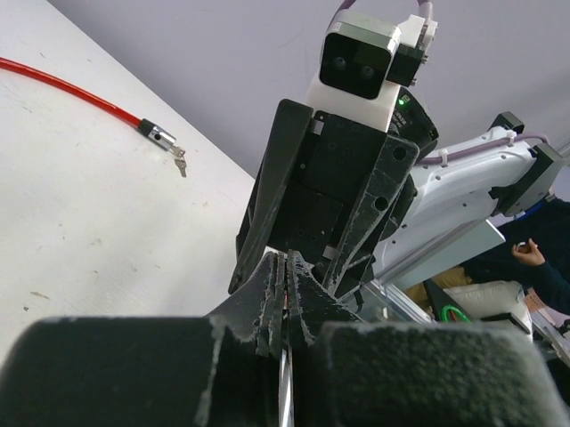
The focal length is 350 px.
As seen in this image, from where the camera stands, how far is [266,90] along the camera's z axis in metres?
0.707

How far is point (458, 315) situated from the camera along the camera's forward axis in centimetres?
120.1

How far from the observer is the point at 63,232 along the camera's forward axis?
357mm

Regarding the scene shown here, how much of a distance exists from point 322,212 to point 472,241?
0.697m

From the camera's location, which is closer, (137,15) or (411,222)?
(411,222)

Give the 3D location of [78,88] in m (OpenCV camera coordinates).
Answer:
(-0.309, -0.192, 0.516)

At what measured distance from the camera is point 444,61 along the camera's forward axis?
24.97 inches

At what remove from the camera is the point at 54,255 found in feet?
1.095

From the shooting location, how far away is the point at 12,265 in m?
0.302

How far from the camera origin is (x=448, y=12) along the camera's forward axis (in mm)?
595

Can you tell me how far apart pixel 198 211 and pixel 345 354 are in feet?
1.735

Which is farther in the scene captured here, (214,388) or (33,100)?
(33,100)

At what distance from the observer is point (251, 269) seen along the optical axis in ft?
0.594

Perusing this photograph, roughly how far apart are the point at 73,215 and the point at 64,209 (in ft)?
0.036

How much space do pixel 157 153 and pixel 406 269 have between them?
24.25 inches

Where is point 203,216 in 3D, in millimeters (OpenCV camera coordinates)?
(-127, -1, 542)
